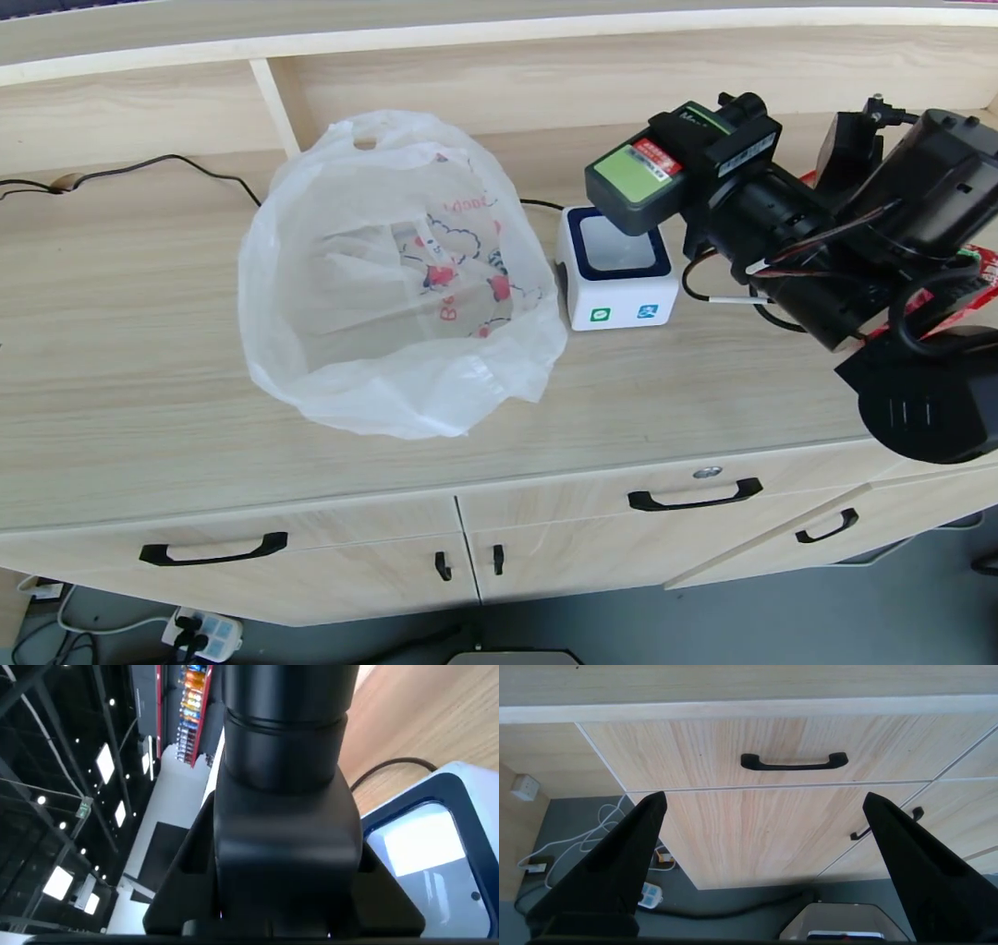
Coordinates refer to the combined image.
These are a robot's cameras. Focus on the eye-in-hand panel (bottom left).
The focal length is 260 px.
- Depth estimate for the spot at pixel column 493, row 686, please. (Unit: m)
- About 0.199 meters from the camera.
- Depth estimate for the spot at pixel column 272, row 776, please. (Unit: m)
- About 0.067 meters from the camera.
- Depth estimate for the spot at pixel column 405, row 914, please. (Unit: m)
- About 0.070 meters from the camera.
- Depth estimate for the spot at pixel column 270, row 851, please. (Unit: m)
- About 0.064 meters from the camera.
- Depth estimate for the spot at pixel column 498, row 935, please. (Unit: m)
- About 0.104 meters from the camera.
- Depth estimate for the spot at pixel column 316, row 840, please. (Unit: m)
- About 0.064 meters from the camera.
